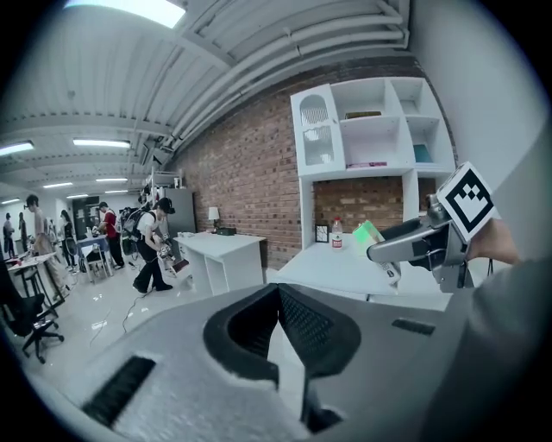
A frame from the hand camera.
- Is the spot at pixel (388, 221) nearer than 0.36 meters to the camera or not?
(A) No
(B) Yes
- (A)
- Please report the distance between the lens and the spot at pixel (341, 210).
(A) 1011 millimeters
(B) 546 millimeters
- (A)
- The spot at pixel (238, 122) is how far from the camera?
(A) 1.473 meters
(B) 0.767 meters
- (A)
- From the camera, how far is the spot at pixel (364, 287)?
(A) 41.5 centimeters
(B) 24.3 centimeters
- (A)
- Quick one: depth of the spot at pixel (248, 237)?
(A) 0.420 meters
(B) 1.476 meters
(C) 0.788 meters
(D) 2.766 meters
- (B)
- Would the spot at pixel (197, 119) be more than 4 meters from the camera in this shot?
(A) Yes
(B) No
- (B)
